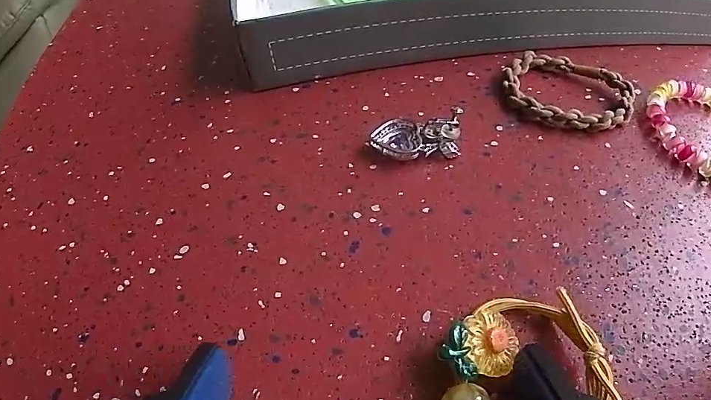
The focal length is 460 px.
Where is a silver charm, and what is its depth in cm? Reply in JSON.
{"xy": [404, 140], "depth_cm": 16.8}
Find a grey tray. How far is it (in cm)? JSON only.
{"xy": [292, 29], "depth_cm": 17.2}
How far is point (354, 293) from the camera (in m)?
0.139
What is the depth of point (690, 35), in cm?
20.6
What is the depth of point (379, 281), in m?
0.141
